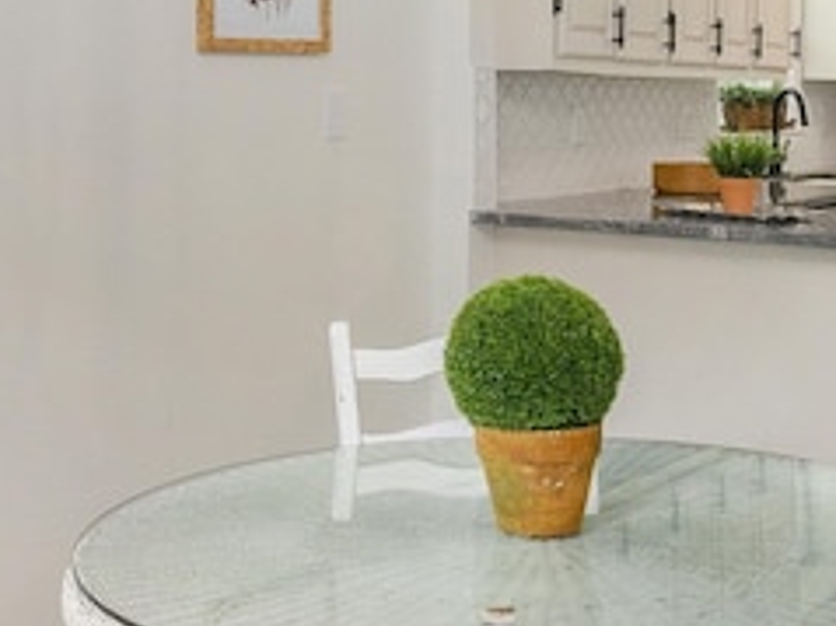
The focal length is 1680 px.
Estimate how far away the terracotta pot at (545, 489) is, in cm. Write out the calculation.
Edge pixels: (474, 445), (602, 445)
Real size ≈ 14.8 cm
Apparent size = 602 - 474 = 128 px
Distance from the camera = focal length × real size / apparent size = 1680 × 14.8 / 128 = 194.2 cm
